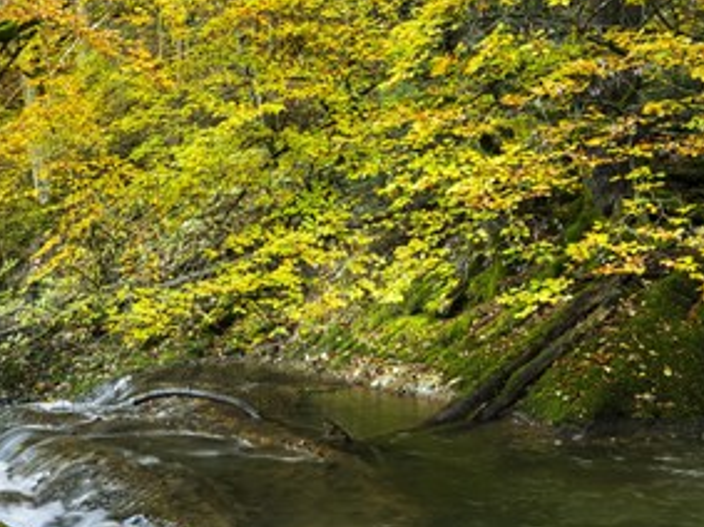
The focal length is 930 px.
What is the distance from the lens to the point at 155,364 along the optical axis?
583 inches

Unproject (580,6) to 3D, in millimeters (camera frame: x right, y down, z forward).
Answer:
(2078, -2379, 8970)

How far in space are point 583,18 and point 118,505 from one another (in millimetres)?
5751

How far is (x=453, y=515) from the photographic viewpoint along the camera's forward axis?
7.89 metres

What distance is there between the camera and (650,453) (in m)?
9.51

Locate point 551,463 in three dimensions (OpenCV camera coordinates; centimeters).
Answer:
(186, 191, 924)

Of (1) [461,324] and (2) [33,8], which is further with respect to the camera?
(1) [461,324]

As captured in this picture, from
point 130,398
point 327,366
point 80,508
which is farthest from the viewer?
point 327,366

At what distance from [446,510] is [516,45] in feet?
12.7

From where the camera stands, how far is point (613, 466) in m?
9.15

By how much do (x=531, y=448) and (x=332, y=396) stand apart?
364cm

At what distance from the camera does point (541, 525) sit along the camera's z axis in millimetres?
7727

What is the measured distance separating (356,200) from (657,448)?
3872 millimetres

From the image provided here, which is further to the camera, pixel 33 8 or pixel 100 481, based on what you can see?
pixel 100 481

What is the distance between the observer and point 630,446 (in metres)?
9.74

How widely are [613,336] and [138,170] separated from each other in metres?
5.64

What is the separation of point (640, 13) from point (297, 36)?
10.8 ft

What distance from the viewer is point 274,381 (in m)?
13.7

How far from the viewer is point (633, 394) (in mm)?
10460

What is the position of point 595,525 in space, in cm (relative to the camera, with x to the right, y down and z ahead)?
(189, 207, 772)

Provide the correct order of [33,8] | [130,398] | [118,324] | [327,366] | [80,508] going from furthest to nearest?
[327,366] → [130,398] → [118,324] → [80,508] → [33,8]

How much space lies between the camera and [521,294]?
775cm

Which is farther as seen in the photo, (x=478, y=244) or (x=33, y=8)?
(x=478, y=244)
